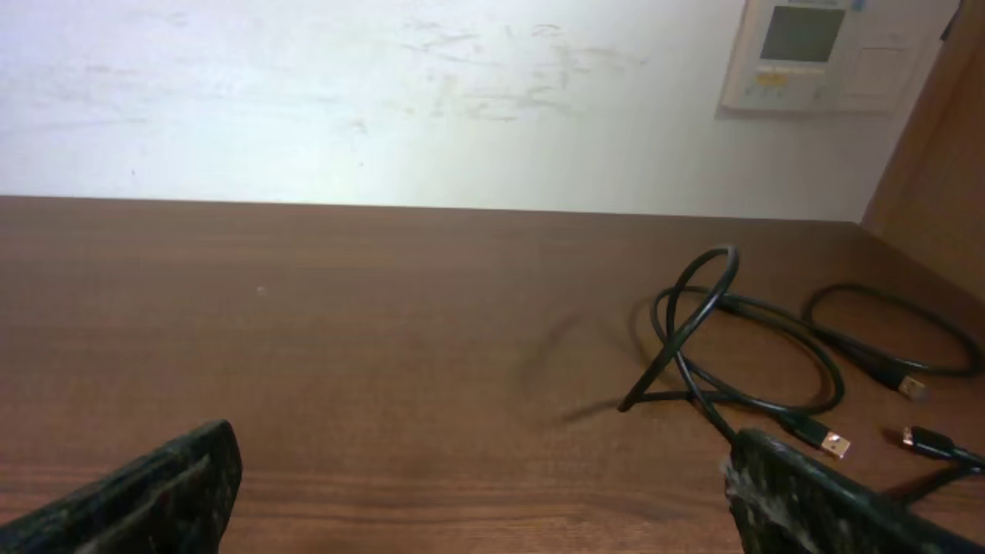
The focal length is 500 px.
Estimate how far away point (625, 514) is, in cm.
27.4
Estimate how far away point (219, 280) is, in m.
0.451
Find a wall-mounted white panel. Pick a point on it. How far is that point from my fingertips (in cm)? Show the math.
Where the fingertips would meet: pixel (487, 458), depth ≈ 9.5 cm
Wall-mounted white panel: pixel (816, 56), depth ≈ 54.9 cm
Forward = object depth − fingertip depth = 54.9 − 9.5 = 45.4 cm
Right of the fingertips ≈ 36.4 cm
Down from the fingertips ≈ -27.7 cm
Total distance = √(forward² + right² + down²) = √(45.4² + 36.4² + (-27.7)²) = 64.4 cm
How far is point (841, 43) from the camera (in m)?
0.545
